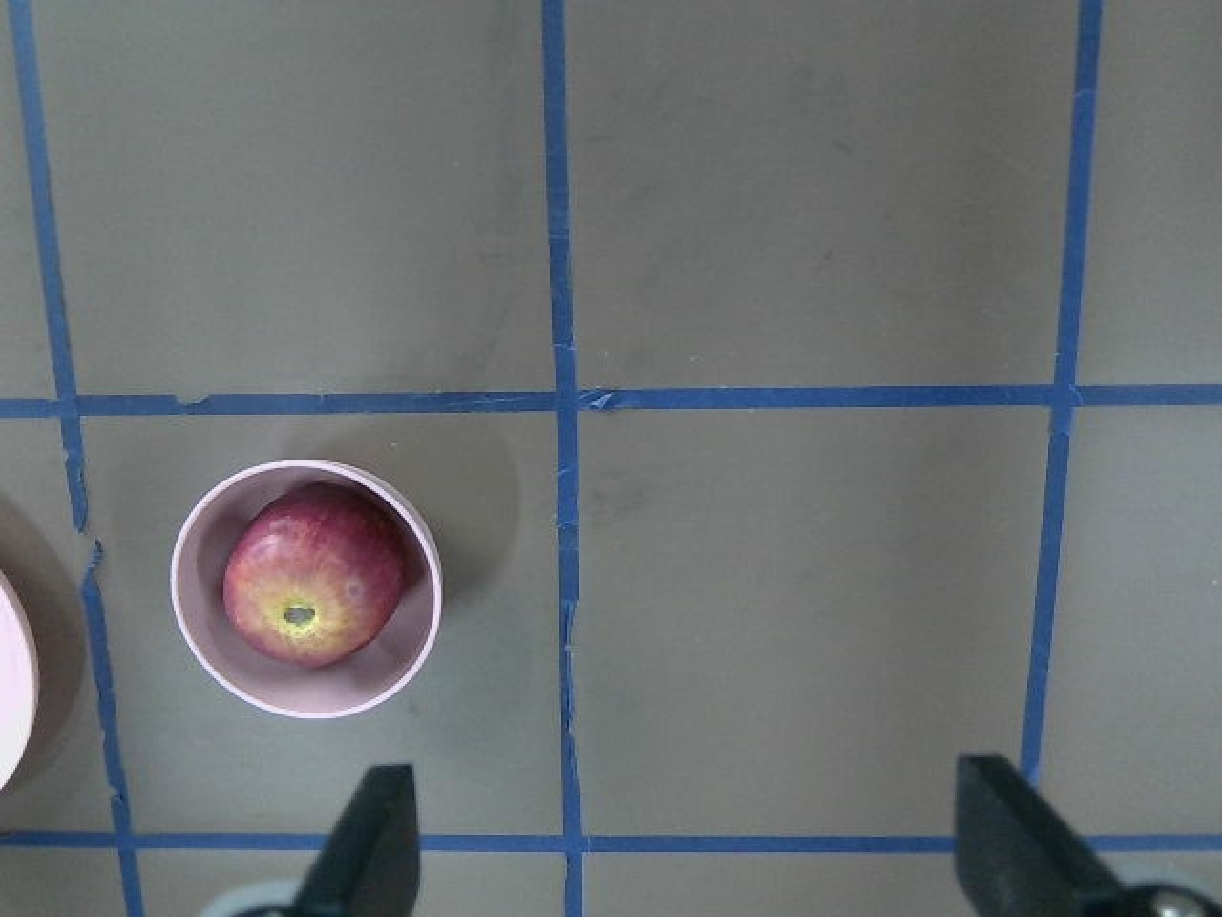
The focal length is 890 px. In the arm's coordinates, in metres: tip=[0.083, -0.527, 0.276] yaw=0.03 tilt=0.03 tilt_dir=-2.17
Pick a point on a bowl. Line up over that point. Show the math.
Bowl: at (287, 688)
Going straight down, the gripper lands at: (654, 507)
Gap right in the image ~ -0.171 m
Gap up in the image ~ -0.076 m
Image right, in the arm's axes = (cos(yaw), sin(yaw)) = (cos(0.03), sin(0.03)) = (1.000, 0.030)
Image up, in the arm's axes = (-sin(yaw), cos(yaw)) = (-0.030, 1.000)
Move = gap right * image right + gap up * image up = -0.171 * (1.000, 0.030) + (-0.076) * (-0.030, 1.000) = (-0.169, -0.081) m
Goal = tip + move = (0.083, -0.527) + (-0.169, -0.081) = (-0.086, -0.608) m
Distance to move = sqrt((-0.169)**2 + (-0.081)**2) = 0.187 m
Lined up before moving (within 0.02 m)? 0.187 >= 0.02, so no
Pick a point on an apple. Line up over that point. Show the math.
Apple: at (316, 572)
Going straight down, the gripper lands at: (654, 507)
Gap right in the image ~ -0.143 m
Gap up in the image ~ -0.014 m
Image right, in the arm's axes = (cos(yaw), sin(yaw)) = (cos(0.03), sin(0.03)) = (1.000, 0.030)
Image up, in the arm's axes = (-sin(yaw), cos(yaw)) = (-0.030, 1.000)
Move = gap right * image right + gap up * image up = -0.143 * (1.000, 0.030) + (-0.014) * (-0.030, 1.000) = (-0.143, -0.018) m
Goal = tip + move = (0.083, -0.527) + (-0.143, -0.018) = (-0.060, -0.545) m
Distance to move = sqrt((-0.143)**2 + (-0.018)**2) = 0.144 m
Lined up before moving (within 0.02 m)? 0.144 >= 0.02, so no
